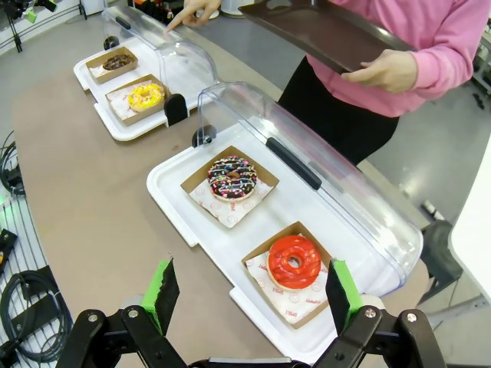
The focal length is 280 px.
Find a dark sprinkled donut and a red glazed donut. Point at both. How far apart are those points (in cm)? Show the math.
Dark sprinkled donut: pixel (232, 176), depth ~ 52.1 cm
Red glazed donut: pixel (295, 248), depth ~ 44.9 cm
Difference in the image plane ~ 16.3 cm
Depth difference = 52.1 - 44.9 = 7.2 cm
Total distance = sqrt(difference in the image plane**2 + depth difference**2) = sqrt(16.3**2 + 7.2**2) = 17.8 cm
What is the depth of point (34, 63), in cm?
105.3
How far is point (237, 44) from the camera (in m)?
2.45
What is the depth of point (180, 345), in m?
0.39
